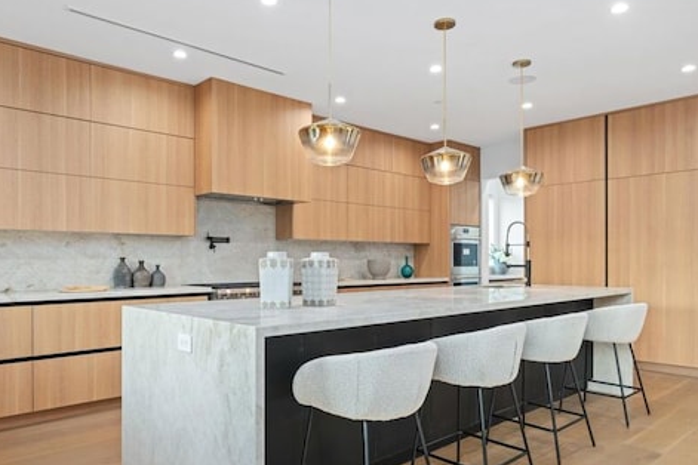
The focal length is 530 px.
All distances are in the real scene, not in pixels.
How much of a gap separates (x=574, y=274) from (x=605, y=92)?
2029 millimetres

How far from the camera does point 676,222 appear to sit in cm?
541

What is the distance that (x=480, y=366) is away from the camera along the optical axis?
2338 millimetres

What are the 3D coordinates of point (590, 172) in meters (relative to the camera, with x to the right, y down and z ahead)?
(2.67, -0.66, 6.05)

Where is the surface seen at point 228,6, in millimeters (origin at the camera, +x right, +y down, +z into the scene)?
(-764, -1427, 3396)

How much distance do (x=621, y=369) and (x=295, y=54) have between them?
12.0 feet

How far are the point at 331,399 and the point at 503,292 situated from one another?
2356mm

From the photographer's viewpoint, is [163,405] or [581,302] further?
[581,302]

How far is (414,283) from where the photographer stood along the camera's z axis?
6.52 meters

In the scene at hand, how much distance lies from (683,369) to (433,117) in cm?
362

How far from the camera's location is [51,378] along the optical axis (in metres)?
3.55

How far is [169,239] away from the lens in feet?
16.2

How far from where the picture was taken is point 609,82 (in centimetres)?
496

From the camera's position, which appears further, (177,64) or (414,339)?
(177,64)

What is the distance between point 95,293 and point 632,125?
546 centimetres

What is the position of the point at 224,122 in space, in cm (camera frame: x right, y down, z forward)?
(-111, -98, 471)

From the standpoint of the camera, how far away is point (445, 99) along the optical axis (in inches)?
203

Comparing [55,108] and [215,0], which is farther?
[55,108]

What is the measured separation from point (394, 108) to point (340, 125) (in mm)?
2931

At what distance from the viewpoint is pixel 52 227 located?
3935mm

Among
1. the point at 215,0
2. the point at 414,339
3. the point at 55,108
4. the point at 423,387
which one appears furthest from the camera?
the point at 55,108

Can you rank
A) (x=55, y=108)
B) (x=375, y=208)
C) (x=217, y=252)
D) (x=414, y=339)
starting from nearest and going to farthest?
(x=414, y=339), (x=55, y=108), (x=217, y=252), (x=375, y=208)

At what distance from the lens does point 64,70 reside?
407 cm
